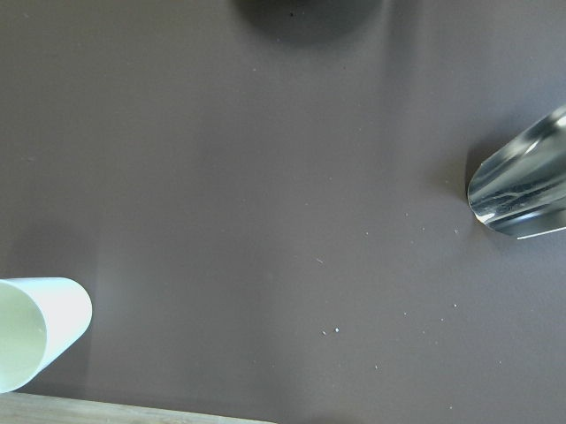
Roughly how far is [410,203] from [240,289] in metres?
0.16

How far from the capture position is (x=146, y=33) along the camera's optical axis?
1.171 ft

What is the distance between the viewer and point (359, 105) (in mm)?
353

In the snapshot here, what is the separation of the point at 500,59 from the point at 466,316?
22.3cm

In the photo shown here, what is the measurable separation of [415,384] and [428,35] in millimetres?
300

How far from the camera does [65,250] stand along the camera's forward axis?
354 mm

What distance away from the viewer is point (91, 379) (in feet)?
1.15

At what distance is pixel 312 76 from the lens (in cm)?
35.4

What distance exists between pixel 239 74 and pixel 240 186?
9.8 centimetres

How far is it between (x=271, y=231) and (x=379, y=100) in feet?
0.48

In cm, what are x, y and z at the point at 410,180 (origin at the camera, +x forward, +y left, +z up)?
(35.1, -10.9, 2.6)

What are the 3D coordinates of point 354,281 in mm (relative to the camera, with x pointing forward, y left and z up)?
(350, -60, -61)

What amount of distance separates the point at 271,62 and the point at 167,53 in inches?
3.57

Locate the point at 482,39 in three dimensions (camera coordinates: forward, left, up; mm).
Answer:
(352, -171, 148)

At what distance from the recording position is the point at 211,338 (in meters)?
0.35

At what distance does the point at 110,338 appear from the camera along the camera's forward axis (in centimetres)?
35.2

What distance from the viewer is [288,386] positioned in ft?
1.15

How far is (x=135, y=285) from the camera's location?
1.157 feet
